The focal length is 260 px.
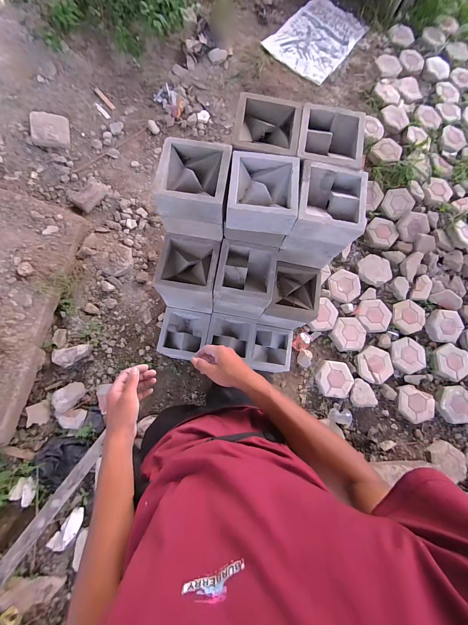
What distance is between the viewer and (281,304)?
101.1 centimetres

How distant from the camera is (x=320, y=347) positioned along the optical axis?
1.545 m

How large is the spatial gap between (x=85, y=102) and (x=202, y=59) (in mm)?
891

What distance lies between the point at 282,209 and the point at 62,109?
76.69 inches

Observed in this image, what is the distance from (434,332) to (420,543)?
5.870 ft

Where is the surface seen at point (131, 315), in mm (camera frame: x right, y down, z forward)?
(-601, 20, 1513)

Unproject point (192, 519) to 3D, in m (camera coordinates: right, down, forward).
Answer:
(-0.042, 0.212, 0.264)

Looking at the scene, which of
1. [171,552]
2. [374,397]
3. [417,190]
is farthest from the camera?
[417,190]

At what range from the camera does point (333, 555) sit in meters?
0.179

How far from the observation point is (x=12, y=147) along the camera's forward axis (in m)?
1.611

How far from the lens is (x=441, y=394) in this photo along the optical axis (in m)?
1.516

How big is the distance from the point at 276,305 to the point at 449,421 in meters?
1.367

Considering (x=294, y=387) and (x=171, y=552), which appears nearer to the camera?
(x=171, y=552)

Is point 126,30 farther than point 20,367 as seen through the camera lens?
Yes

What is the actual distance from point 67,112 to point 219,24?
4.125ft

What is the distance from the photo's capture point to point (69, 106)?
1.743 m

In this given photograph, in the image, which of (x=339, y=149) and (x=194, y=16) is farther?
(x=194, y=16)

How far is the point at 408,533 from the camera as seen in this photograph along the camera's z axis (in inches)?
7.66

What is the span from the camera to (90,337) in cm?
143.0

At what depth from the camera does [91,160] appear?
1.723m

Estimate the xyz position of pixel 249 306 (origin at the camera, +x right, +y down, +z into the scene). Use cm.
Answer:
(5.8, -2.1, 95.1)

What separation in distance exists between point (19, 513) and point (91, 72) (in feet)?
8.670

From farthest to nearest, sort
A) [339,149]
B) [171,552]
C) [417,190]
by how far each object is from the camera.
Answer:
[417,190] → [339,149] → [171,552]
